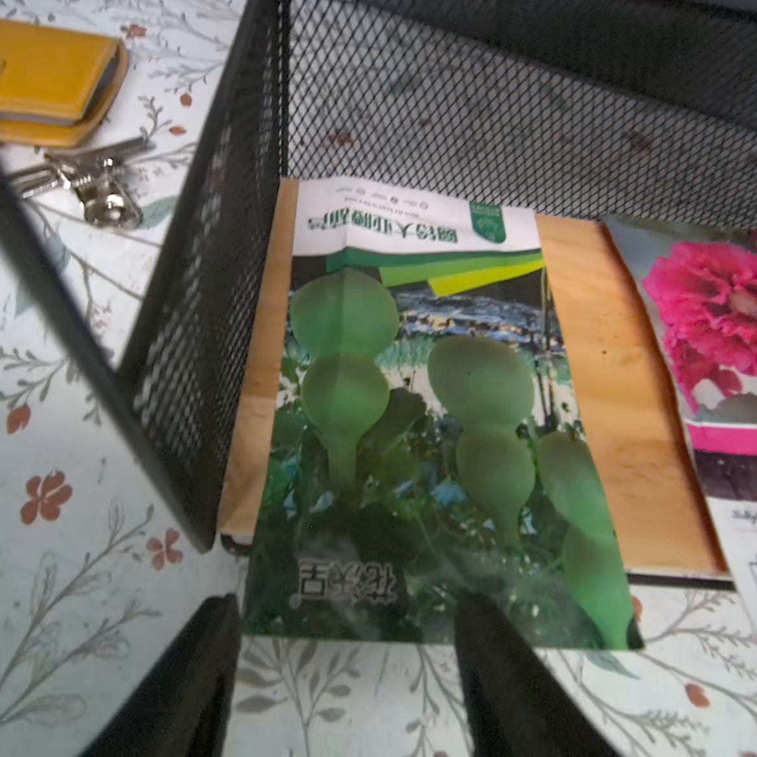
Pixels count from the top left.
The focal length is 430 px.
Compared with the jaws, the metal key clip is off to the left.
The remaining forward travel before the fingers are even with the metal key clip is 16.3 centimetres.
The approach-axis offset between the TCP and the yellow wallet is 18.2 centimetres.
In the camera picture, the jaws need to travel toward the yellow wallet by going up.
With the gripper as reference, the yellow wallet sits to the left.
